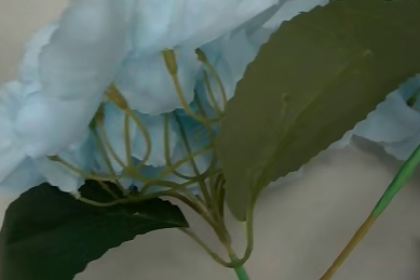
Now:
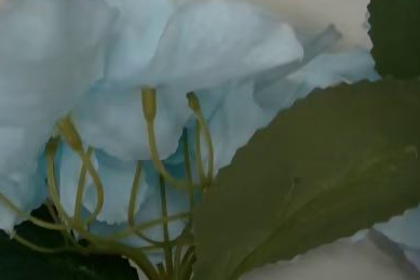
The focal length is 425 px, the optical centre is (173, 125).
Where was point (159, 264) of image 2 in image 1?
[196, 195]
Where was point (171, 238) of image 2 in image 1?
[201, 172]
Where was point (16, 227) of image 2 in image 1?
[80, 189]
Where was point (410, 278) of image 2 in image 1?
[394, 169]
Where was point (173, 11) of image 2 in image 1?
out of view
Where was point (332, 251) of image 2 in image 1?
[327, 162]
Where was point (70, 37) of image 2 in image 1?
[114, 19]
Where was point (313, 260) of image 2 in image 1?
[314, 173]
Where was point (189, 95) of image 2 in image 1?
[197, 51]
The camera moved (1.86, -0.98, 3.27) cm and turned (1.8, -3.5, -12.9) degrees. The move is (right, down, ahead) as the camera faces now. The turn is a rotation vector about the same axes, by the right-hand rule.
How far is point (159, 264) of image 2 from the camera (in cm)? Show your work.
Match in image 1: (196, 195)
Lens distortion: small
Without the rotation = (196, 195) rotated by (-1.8, 3.5, 12.9) degrees = (204, 215)
Disparity in y = 215 - 264 = -49 px
Pixels from centre = 215 - 125 = 90 px
Depth = (focal length × move down - pixels from centre × move ahead) / disparity = (425 × (-0.98) - 90 × 3.27) / (-49) = (-416.5 - 294.3) / (-49) = -710.8 / (-49) = 14.5 cm
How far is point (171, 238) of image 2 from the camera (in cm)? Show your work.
Match in image 1: (201, 172)
Lens distortion: small
Without the rotation = (201, 172) rotated by (-1.8, 3.5, 12.9) degrees = (214, 194)
Disparity in y = 194 - 238 = -44 px
Pixels from centre = 194 - 125 = 69 px
Depth = (focal length × move down - pixels from centre × move ahead) / disparity = (425 × (-0.98) - 69 × 3.27) / (-44) = (-416.5 - 225.63) / (-44) = -642.13 / (-44) = 14.6 cm
